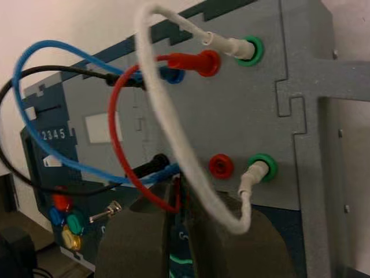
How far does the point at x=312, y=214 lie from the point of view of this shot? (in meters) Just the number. 0.119
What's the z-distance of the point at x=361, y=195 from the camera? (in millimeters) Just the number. 173
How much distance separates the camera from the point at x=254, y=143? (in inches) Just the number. 5.0
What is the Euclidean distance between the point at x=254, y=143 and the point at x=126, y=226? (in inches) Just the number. 3.3
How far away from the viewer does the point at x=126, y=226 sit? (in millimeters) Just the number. 63
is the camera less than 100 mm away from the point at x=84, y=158 No.
